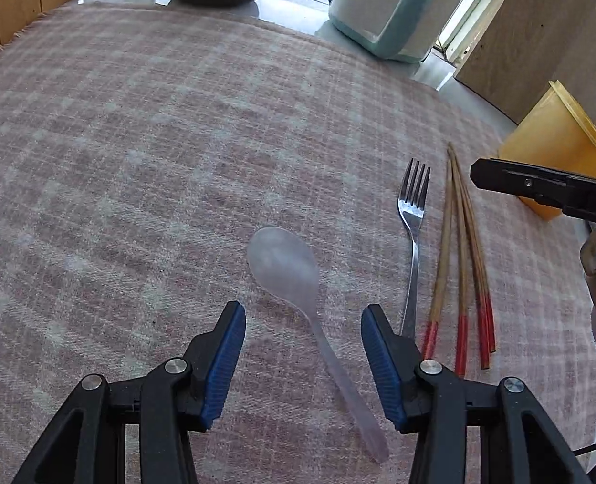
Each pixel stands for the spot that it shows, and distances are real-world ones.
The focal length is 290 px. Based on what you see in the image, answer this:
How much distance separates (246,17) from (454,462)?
423mm

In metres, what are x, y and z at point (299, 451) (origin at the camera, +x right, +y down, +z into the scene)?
(0.001, 0.108, 0.123)

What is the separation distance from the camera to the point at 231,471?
109 mm

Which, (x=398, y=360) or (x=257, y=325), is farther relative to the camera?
(x=257, y=325)

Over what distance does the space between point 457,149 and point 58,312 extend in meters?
0.377

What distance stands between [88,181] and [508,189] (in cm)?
25.5

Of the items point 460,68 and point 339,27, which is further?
point 460,68

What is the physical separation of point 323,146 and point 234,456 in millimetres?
213

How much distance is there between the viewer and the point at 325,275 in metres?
0.171

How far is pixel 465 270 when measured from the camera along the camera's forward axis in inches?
8.07

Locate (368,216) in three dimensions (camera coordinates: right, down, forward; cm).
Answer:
(4.9, -1.8, 20.0)

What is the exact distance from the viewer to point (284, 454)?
120 millimetres

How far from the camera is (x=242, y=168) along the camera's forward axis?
0.612 feet

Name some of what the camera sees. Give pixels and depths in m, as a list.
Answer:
- pink checked cloth [109, 149]: 0.162 m

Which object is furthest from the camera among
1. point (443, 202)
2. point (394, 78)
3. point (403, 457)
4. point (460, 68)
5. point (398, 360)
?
point (460, 68)

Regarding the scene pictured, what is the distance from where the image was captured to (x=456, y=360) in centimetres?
17.0

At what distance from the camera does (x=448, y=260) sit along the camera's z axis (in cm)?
20.4

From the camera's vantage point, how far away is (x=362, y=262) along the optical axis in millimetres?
182
